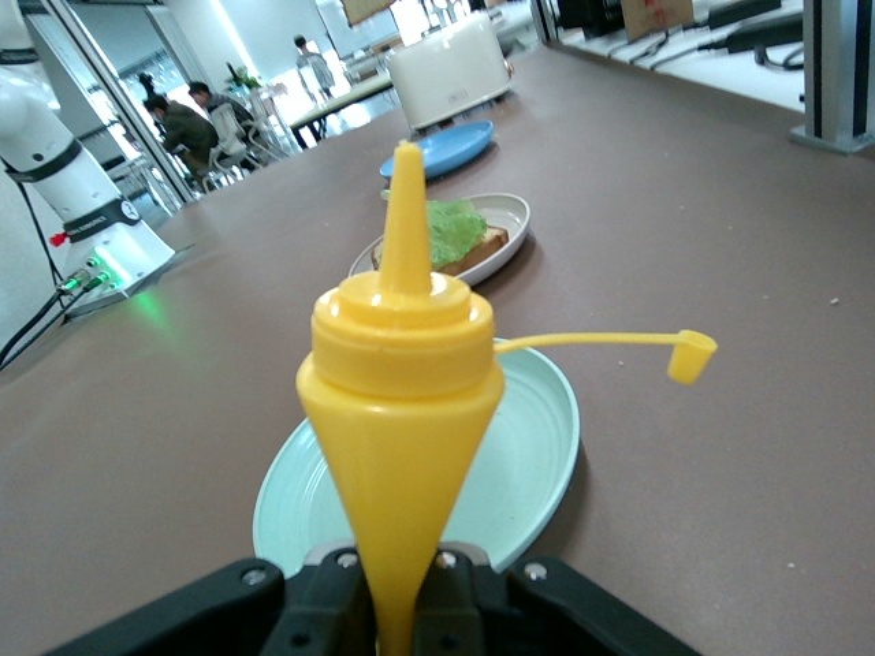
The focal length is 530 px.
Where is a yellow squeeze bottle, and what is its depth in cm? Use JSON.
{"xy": [399, 379], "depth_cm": 9.3}
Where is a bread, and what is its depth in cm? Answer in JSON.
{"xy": [494, 238], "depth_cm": 50.4}
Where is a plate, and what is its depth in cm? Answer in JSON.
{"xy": [514, 485], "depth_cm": 27.6}
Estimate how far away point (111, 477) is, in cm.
45.8
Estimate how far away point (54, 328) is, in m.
0.980
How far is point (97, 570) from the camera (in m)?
0.362
